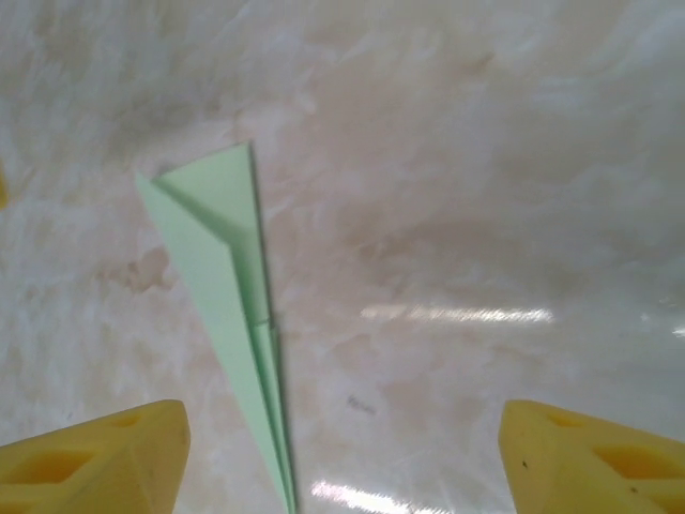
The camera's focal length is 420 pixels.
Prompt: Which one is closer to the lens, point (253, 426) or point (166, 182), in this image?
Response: Point (253, 426) is closest.

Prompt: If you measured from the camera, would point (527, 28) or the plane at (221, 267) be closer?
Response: Should be point (527, 28).

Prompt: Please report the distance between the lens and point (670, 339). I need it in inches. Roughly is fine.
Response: 5 in from the camera.

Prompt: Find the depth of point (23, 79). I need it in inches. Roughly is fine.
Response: I'd estimate 14 in.

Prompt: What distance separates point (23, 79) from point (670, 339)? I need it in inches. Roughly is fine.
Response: Straight line: 19 in.

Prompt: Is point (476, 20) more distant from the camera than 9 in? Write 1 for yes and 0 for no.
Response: 0

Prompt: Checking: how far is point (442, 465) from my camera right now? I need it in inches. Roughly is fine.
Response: Somewhere near 7 in.

